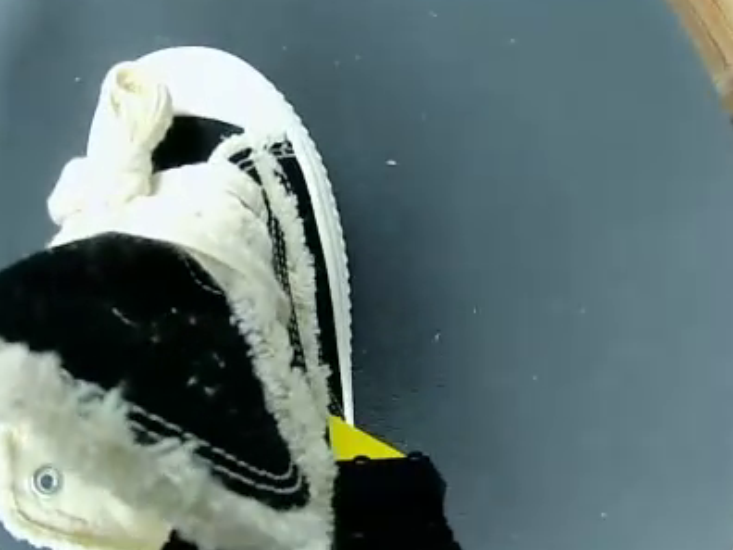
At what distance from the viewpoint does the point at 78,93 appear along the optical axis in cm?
15.7

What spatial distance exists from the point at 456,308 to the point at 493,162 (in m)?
0.074

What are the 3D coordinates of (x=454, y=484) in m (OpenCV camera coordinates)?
(0.047, 0.102, 0.170)

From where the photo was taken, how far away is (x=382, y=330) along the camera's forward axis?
16.9 centimetres

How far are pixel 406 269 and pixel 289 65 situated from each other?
0.115m

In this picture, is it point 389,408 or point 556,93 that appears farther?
point 556,93

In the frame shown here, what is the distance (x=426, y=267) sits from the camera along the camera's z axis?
174mm

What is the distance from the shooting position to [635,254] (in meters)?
0.191

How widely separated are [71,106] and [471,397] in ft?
0.861

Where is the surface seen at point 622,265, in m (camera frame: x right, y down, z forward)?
(0.149, -0.004, 0.189)

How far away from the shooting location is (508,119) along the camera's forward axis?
18.4 centimetres

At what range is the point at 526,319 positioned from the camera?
0.179 m

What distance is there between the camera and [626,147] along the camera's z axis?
0.641ft

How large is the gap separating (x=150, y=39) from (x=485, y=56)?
0.619 ft

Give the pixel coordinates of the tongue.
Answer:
(124, 332)

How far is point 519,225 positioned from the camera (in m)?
0.181
